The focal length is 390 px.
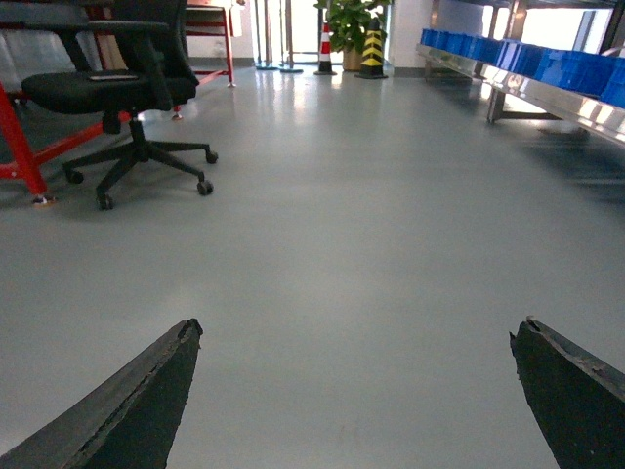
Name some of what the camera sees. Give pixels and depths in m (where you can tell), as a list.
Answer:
- steel rack (555,94): 1.631 m
- potted plant (347,23)

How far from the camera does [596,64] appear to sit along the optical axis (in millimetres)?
1526

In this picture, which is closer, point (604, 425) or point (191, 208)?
point (604, 425)

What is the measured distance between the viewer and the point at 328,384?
791mm

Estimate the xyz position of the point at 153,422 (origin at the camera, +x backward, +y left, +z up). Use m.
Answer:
(-0.081, 0.034, -0.037)

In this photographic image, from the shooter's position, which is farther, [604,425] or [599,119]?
[599,119]

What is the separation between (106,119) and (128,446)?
172.8 centimetres

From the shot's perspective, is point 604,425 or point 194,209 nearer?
point 604,425

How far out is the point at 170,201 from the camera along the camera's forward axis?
1.53 metres

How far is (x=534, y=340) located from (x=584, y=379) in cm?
1.5

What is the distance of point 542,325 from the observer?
91 mm

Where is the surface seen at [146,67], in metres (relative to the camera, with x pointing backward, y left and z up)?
(-1.307, 0.578, 0.593)

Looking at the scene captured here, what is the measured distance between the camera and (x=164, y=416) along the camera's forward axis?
8.4 cm

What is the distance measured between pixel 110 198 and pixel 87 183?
1.085 ft

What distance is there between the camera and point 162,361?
0.08 meters

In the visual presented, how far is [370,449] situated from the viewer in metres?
0.67

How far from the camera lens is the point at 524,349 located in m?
0.09

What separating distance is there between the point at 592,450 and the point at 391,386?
2.489 ft
